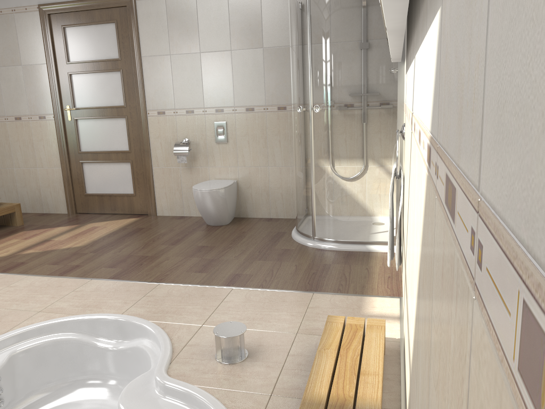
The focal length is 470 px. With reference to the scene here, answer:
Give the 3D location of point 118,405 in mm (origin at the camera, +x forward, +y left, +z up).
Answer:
(1922, 625, -816)

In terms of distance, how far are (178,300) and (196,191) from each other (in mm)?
1552

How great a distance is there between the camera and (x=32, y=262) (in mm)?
3557

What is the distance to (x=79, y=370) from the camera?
8.38ft

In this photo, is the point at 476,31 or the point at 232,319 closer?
the point at 476,31

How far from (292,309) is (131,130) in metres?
2.95

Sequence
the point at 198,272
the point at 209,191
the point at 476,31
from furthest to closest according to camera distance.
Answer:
the point at 209,191, the point at 198,272, the point at 476,31

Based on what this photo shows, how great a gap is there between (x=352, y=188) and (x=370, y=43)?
1004 millimetres

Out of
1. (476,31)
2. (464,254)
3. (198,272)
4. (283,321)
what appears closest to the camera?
(476,31)

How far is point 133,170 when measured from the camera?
484 centimetres

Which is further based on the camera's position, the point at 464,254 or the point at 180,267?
the point at 180,267

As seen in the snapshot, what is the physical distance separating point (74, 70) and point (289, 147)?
2.34 metres

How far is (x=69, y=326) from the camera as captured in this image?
100 inches

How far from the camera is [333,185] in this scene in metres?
3.46

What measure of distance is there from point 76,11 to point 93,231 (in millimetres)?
2161

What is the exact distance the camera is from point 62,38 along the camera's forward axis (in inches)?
185

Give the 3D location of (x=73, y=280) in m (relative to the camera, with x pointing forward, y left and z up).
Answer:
(3.15, 1.33, -0.51)

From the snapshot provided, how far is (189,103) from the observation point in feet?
14.8

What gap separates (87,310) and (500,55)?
9.17 ft

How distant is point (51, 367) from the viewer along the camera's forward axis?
2.50 m

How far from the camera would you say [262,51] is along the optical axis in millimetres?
4231

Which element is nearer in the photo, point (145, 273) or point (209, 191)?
point (145, 273)

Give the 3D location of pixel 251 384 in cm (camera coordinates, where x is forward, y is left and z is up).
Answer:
(192, 9, -73)
